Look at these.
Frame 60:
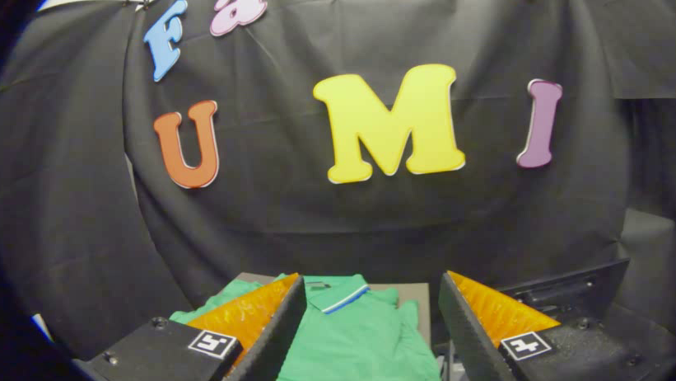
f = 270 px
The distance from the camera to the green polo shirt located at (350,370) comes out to 0.24 m.
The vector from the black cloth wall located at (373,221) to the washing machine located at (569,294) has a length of 0.55 m.
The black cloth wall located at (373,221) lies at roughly 0.75 m from the camera.
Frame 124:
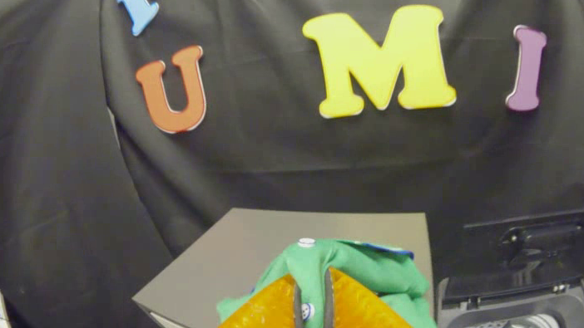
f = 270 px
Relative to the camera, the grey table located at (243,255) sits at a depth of 0.40 m.
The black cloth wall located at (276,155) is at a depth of 0.82 m.
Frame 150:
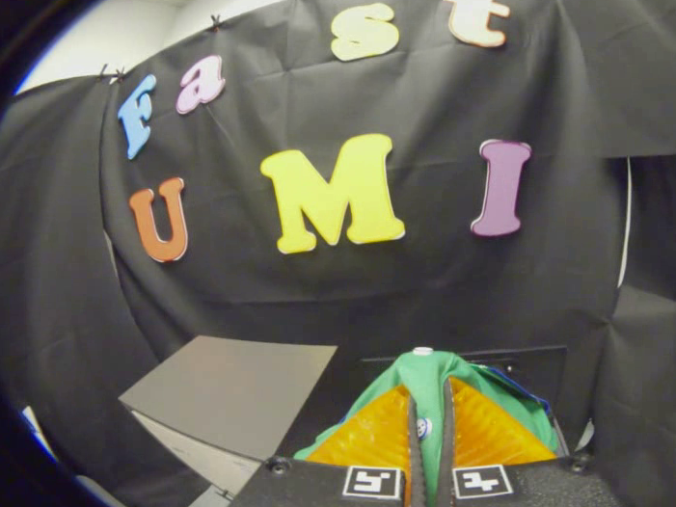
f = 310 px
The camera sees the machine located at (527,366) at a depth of 0.42 m.
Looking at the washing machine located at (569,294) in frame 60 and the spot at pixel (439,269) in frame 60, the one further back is the spot at pixel (439,269) in frame 60.
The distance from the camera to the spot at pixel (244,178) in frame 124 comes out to 0.89 m.
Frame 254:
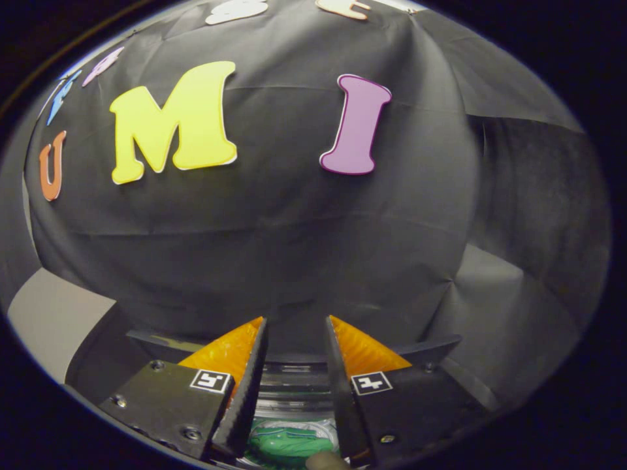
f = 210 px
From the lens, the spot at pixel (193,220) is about 0.47 m away.
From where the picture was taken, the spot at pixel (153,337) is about 0.14 m away.
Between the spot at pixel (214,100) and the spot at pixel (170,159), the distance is 0.18 m.
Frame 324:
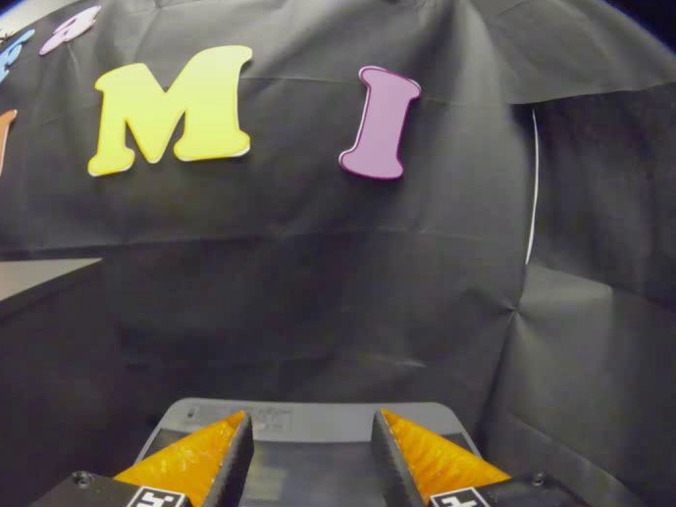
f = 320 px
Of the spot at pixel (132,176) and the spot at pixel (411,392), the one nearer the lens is the spot at pixel (132,176).
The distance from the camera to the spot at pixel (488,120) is 0.60 m.
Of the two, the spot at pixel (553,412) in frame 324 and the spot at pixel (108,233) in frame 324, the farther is the spot at pixel (108,233) in frame 324.
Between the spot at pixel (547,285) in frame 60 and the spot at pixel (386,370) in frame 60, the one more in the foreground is the spot at pixel (386,370) in frame 60.
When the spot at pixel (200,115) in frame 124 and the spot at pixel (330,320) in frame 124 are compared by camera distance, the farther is the spot at pixel (200,115) in frame 124.
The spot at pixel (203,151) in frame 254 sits 0.38 m from the camera.
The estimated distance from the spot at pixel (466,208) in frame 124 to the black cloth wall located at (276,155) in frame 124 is 0.66 m.
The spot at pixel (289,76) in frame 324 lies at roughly 0.56 m from the camera.
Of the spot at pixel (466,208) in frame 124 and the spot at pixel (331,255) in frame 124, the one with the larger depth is the spot at pixel (466,208) in frame 124.
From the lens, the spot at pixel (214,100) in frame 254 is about 0.32 m away.
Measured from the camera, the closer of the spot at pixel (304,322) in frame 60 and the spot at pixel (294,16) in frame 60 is the spot at pixel (304,322) in frame 60.
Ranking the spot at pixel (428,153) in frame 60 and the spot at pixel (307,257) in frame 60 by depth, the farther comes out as the spot at pixel (307,257) in frame 60.
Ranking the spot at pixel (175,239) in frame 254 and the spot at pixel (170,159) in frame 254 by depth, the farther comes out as the spot at pixel (175,239) in frame 254.
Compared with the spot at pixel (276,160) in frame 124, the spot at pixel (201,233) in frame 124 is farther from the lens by 0.23 m.
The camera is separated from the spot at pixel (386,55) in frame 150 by 0.68 m.
